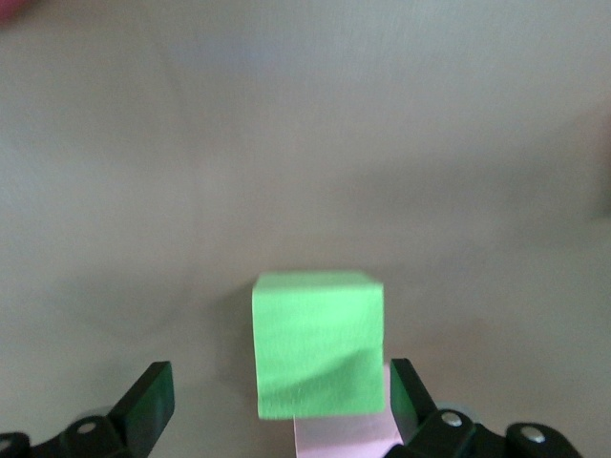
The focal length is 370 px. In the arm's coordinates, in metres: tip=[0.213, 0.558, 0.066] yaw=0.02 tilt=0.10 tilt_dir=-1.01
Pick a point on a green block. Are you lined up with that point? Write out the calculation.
Green block: pixel (317, 320)
Spot straight below the gripper: (283, 362)
Gap right in the picture ≈ 0.015 m
Gap up in the picture ≈ 0.019 m
Picture right, in the arm's axes = (cos(yaw), sin(yaw)) = (cos(0.02), sin(0.02)) = (1.000, 0.020)
Picture up, in the arm's axes = (-sin(yaw), cos(yaw)) = (-0.020, 1.000)
Move = gap right · picture right + gap up · picture up = 0.015 · (1.000, 0.020) + 0.019 · (-0.020, 1.000) = (0.015, 0.019) m
Goal = tip + move = (0.213, 0.558) + (0.015, 0.019) = (0.228, 0.577) m
Distance to move = √(0.015² + 0.019²) = 0.024 m
Lined up (within 0.02 m)? 0.024 ≥ 0.02, so no
